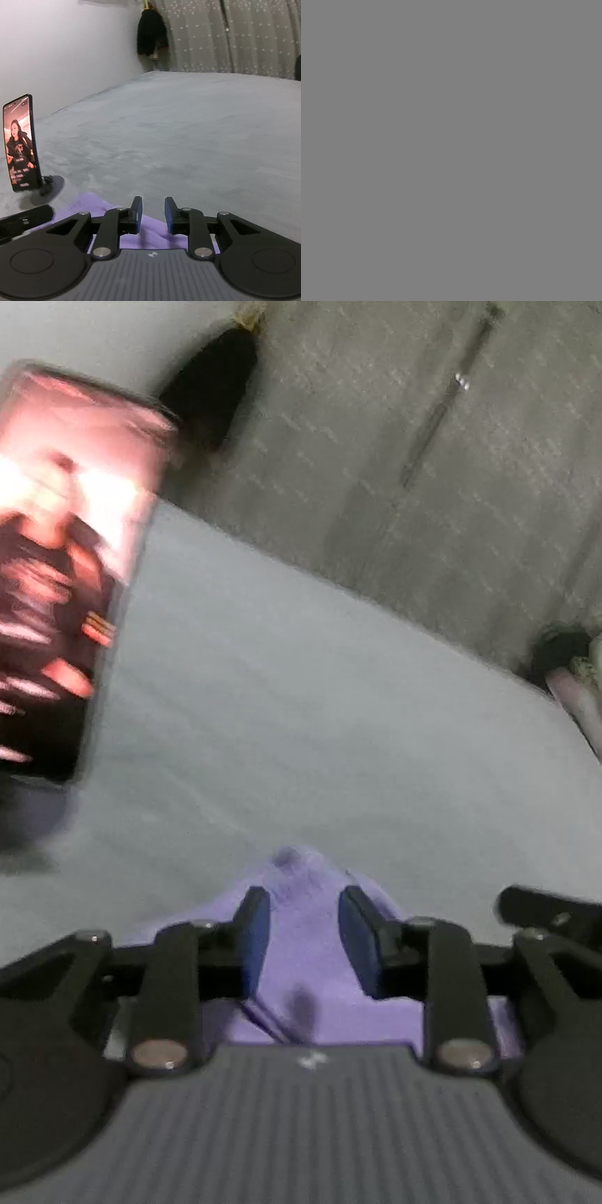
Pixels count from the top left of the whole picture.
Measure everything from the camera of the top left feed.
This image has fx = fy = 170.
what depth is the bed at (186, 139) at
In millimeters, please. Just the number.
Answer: 333
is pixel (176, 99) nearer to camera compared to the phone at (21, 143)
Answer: No.
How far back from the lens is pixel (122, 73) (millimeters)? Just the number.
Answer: 2277
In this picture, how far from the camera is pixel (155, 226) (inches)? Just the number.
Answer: 7
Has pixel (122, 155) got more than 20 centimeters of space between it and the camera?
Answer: Yes.
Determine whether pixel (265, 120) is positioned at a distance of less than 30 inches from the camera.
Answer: Yes.
